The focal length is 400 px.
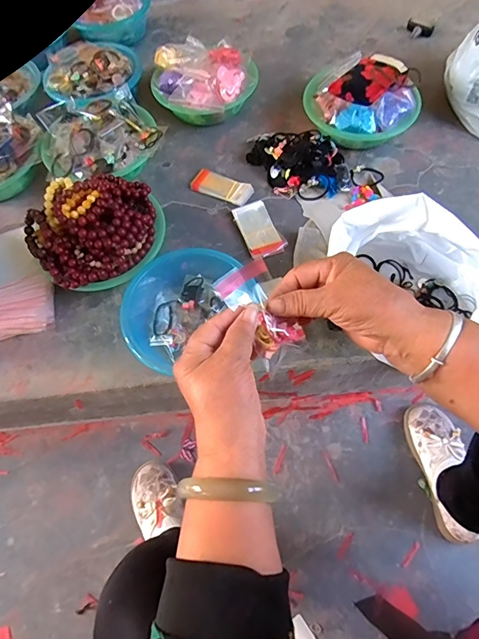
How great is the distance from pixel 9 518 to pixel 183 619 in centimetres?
70.2

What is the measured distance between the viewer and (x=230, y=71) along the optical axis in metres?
0.87

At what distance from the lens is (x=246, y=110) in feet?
3.18

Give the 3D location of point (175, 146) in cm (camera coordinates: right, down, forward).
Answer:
(-14.7, -40.1, 92.0)

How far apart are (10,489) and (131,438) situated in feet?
0.83

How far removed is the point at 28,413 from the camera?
2.425ft

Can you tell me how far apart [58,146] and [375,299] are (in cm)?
77.7

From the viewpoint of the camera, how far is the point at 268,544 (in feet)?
0.86

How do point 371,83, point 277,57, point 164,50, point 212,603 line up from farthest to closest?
point 277,57 > point 164,50 > point 371,83 > point 212,603

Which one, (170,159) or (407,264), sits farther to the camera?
(170,159)

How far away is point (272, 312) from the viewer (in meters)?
0.34

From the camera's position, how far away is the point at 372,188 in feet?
2.73

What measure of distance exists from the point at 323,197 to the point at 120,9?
2.630 ft

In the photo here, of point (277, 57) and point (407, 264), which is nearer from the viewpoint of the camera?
point (407, 264)

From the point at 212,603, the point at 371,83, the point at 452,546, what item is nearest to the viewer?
the point at 212,603

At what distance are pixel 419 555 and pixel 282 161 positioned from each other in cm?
78.5

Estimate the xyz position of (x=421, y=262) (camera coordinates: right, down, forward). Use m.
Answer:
(0.329, -0.103, 0.717)

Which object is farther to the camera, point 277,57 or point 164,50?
point 277,57

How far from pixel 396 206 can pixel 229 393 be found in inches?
19.08

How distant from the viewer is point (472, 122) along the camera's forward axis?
89.0 centimetres

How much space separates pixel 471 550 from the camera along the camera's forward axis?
2.246ft

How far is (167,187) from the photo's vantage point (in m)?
0.87

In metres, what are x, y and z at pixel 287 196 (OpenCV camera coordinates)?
(0.101, -0.256, 0.828)
